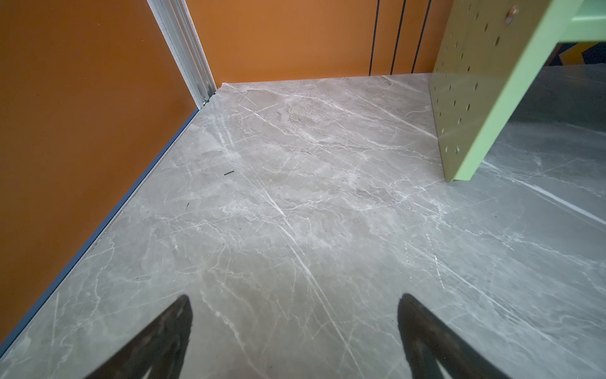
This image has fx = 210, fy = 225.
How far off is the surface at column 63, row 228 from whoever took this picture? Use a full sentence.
The estimated depth of the surface at column 63, row 228 from the camera is 248 mm.
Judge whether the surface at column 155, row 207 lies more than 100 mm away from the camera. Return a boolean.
True
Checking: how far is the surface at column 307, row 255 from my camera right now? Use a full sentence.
Looking through the camera, the surface at column 307, row 255 is about 179 mm away.
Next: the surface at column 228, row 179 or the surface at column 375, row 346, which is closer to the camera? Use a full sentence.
Of the surface at column 228, row 179 and the surface at column 375, row 346, the one in front from the camera's view is the surface at column 375, row 346.
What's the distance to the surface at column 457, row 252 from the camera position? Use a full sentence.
From where the picture was taken, the surface at column 457, row 252 is about 166 mm away.
